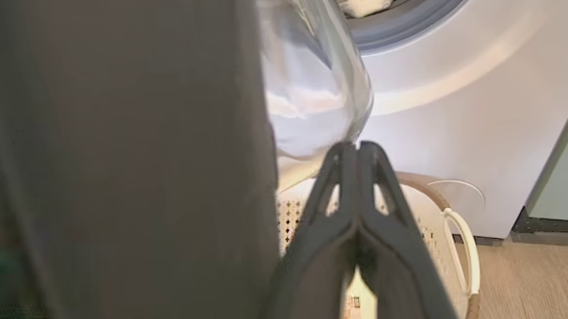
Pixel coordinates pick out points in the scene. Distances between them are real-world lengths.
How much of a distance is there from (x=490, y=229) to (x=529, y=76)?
28.1 cm

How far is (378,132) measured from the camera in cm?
57.5

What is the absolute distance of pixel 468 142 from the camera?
565mm

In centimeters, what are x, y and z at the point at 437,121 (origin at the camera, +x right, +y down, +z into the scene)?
(17.9, -4.2, 54.6)

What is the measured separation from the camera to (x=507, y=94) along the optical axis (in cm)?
50.3

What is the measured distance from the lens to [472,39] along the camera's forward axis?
47.6cm

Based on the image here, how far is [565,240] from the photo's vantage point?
715 millimetres

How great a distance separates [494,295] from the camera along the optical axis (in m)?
0.66

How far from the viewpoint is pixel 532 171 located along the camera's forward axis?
0.59 metres

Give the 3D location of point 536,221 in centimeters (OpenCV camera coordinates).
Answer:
(37.1, 9.7, 68.7)

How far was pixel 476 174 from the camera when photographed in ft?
1.98

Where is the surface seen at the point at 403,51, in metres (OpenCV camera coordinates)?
(0.129, -0.116, 0.505)

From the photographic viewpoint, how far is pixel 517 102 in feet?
1.67
